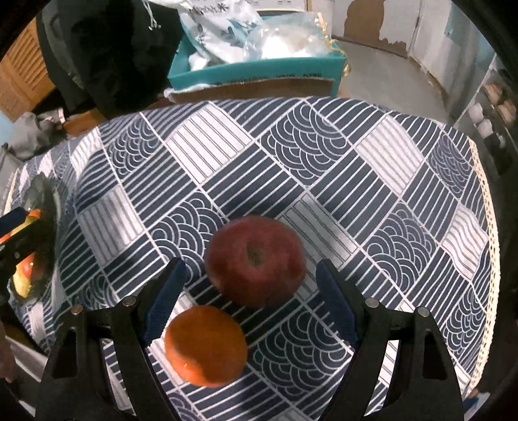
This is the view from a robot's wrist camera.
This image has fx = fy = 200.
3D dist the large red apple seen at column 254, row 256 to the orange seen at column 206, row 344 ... 0.065 m.
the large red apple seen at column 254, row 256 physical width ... 0.065 m.
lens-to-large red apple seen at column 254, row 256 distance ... 0.117 m.
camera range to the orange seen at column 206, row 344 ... 0.101 m.
